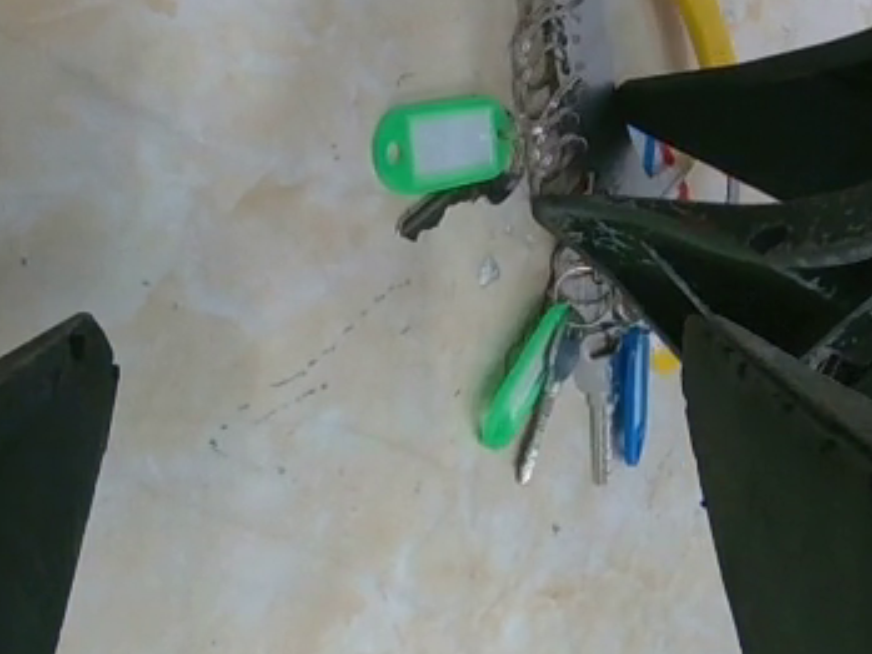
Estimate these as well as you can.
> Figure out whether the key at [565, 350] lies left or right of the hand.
right
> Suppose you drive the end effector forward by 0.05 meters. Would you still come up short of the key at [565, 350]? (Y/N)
Y
